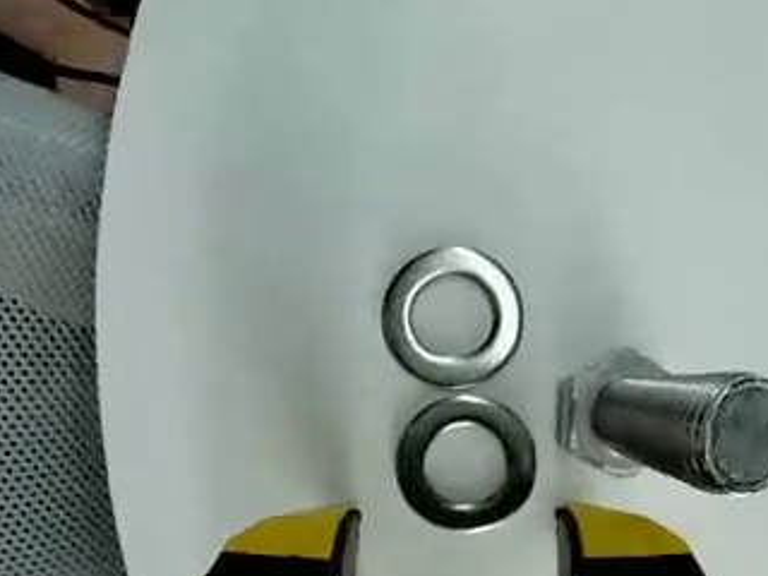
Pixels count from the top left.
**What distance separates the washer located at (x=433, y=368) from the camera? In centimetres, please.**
13.0

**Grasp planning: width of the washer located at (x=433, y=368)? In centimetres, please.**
3.7

